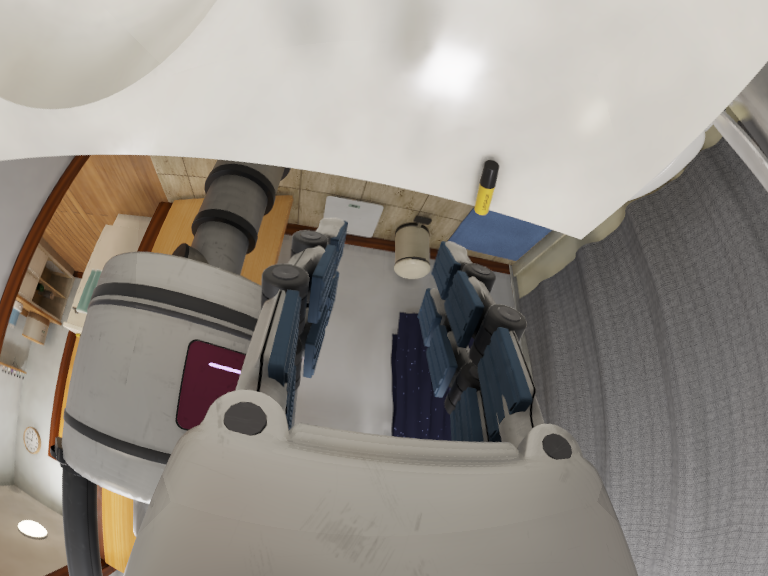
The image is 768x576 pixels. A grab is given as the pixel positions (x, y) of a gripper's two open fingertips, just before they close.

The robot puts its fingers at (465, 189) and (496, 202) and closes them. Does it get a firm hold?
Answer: Yes

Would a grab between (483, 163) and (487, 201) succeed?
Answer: No

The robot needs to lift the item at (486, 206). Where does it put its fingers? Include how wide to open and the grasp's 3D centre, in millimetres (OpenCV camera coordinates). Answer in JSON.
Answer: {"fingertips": [[466, 184], [502, 186]], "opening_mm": 37, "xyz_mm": [100, -102, 292]}

